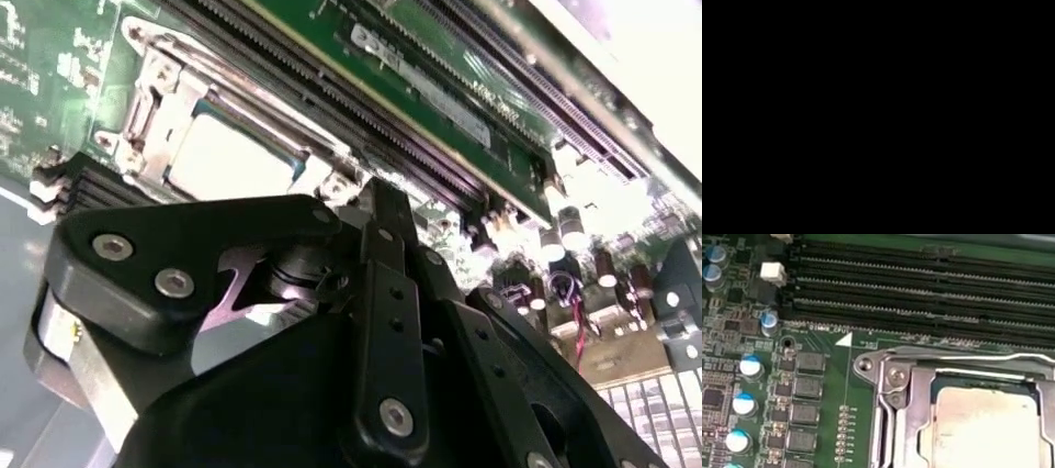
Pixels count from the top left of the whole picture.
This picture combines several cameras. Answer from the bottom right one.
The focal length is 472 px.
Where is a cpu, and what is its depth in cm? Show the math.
Location: (983, 442)
Edge pixels: (918, 447), (1040, 453)
Size in the image = √((1040 − 918)² + (453 − 447)²) = 122 px
Physical size ≈ 4.6 cm
Depth = focal length × physical size ÷ size in the image = 472 × 4.6 ÷ 122 = 17.8 cm
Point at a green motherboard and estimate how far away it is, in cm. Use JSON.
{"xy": [708, 395], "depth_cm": 18.7}
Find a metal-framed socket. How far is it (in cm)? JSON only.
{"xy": [903, 449], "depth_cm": 17.6}
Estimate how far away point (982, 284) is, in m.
0.205
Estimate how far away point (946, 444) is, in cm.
17.6
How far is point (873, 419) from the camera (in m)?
0.183
